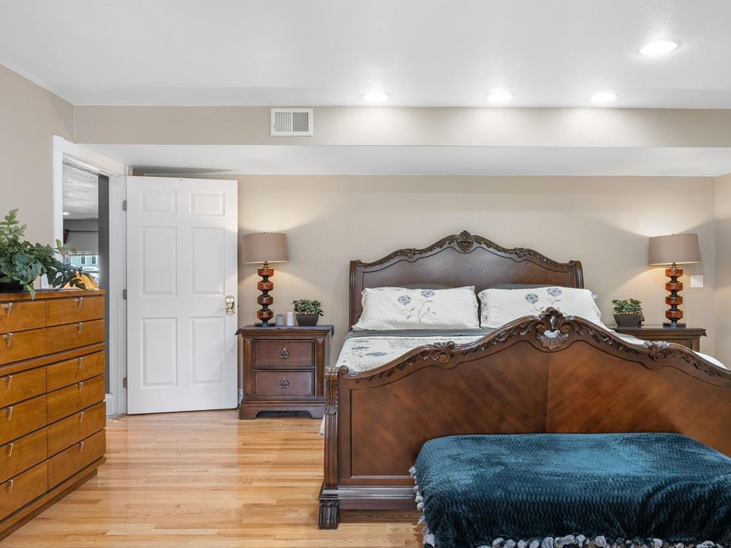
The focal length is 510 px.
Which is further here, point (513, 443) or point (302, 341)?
point (302, 341)

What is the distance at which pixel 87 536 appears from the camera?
225 centimetres

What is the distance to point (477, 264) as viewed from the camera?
14.1 ft

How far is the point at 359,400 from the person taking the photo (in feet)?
7.52

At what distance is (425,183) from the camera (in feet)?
14.5

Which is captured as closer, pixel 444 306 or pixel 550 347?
pixel 550 347

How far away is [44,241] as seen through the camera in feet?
10.5

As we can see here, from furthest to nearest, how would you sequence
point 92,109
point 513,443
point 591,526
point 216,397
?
point 216,397 → point 92,109 → point 513,443 → point 591,526

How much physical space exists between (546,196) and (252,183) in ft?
8.33

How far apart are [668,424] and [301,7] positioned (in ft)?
7.94

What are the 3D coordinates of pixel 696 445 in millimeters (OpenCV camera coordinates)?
(1319, 684, 1993)

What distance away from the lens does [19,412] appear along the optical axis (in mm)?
2280

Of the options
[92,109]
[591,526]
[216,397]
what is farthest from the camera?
[216,397]

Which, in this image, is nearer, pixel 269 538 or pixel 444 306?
pixel 269 538

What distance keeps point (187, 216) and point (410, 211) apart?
6.02 ft

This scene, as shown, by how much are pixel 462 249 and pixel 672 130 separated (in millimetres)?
1721

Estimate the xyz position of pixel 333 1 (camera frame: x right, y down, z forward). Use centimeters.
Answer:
(-13, -113, 214)

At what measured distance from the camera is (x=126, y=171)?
4.19m

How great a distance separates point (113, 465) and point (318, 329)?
5.30 ft

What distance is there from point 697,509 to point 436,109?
8.85 ft

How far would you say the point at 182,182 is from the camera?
4.21m

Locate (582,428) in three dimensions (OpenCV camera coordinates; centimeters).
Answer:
(97, 69, 224)

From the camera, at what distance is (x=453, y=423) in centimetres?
226
